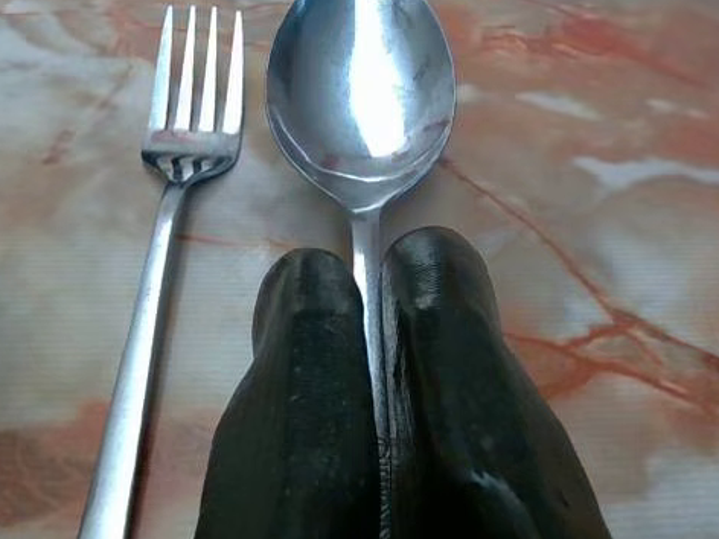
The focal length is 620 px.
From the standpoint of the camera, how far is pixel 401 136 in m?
0.129

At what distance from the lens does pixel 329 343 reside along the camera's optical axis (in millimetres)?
74

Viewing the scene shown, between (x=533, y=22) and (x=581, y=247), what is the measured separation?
0.099m

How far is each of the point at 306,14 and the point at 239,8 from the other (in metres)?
0.070

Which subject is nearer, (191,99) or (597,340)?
(597,340)

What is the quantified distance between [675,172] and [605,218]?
0.099ft

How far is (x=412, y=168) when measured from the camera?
5.09 inches

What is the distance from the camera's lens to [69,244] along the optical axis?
0.124 meters

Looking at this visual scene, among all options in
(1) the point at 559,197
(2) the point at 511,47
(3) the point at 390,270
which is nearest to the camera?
(3) the point at 390,270

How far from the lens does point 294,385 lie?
0.066 meters

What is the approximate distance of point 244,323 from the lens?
11.5 centimetres

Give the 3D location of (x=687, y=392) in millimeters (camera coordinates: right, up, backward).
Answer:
(62, -23, -120)

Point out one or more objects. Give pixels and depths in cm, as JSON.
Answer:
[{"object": "spoon", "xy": [360, 73], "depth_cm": 12.7}, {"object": "fork", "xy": [160, 264], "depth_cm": 12.0}]

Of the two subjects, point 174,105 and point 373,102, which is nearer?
point 373,102

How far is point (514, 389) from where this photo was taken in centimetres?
6.7

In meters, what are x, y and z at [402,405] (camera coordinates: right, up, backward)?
(0.005, -0.016, -0.072)

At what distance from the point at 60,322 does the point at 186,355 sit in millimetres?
26

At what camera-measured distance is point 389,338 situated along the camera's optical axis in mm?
90
